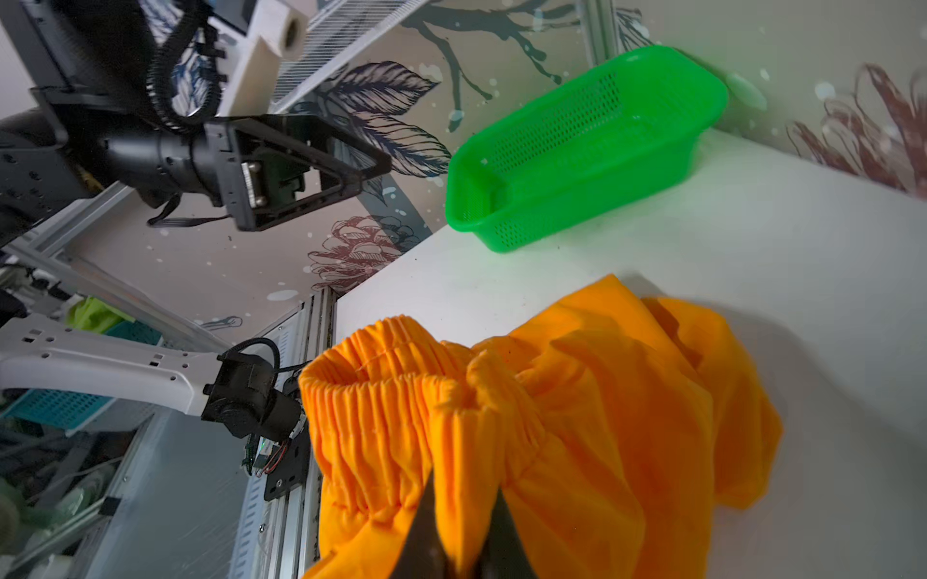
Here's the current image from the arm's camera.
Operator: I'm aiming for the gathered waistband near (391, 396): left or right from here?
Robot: left
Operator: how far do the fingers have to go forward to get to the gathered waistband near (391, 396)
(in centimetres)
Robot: 1.8 cm
